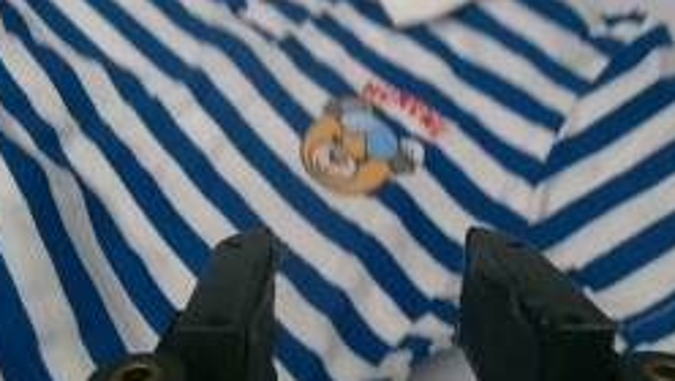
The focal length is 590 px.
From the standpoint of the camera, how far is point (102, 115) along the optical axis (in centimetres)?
20.3

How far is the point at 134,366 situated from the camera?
0.067m

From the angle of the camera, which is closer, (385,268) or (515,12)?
(385,268)

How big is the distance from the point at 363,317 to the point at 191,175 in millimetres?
72

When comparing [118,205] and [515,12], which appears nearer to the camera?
[118,205]

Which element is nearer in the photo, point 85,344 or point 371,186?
point 85,344

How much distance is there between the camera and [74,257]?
0.558 ft

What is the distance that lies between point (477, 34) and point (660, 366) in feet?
0.548

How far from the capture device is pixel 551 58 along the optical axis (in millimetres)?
206

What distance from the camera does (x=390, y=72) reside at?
0.212 metres

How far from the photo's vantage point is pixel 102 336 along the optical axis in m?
0.155

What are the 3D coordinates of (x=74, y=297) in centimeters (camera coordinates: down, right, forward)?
(3.0, -7.4, 16.2)

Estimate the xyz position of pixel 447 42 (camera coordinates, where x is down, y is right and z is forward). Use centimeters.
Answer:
(-5.2, 3.9, 21.7)

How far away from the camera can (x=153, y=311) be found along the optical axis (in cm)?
15.8

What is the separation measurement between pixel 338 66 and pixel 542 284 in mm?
147

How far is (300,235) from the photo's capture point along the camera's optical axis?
17.1 centimetres

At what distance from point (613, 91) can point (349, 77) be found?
0.087 meters

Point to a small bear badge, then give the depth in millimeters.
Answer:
(357, 145), 192 millimeters
